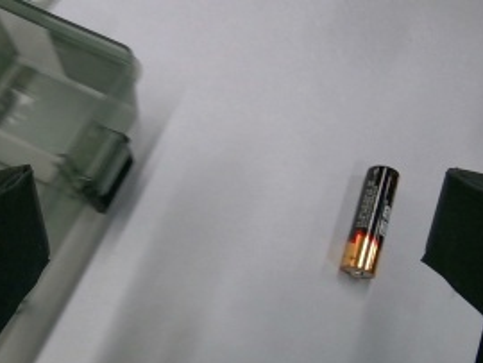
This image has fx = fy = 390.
**Question:** What width must the gripper clear to close on the black-and-copper battery (centimeters)? Answer in JSON.
**Answer:** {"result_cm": 1.4}

**Question:** Could you tell me how long the black-and-copper battery is in the real world (centimeters)? Answer in JSON.
**Answer:** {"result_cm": 5.1}

**Question:** Say the depth of the black-and-copper battery. [centimeters] Answer in JSON.
**Answer:** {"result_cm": 15.8}

